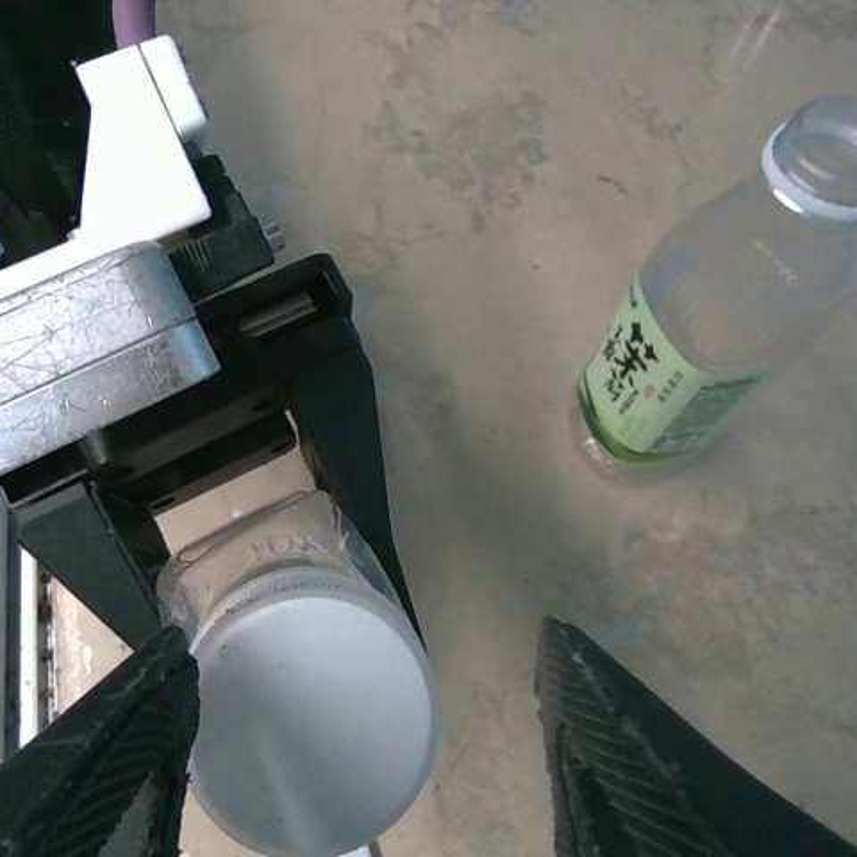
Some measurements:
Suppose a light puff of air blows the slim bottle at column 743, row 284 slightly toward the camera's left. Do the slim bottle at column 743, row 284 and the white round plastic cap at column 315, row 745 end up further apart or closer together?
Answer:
closer together
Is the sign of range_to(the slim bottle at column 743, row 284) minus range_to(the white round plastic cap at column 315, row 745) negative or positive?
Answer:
positive
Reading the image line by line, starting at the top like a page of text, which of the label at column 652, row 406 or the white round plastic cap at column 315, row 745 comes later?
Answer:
the white round plastic cap
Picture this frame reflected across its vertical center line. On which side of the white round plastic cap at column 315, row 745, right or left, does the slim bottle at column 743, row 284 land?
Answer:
left
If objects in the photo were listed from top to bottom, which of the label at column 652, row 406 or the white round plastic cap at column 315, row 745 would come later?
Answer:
the white round plastic cap
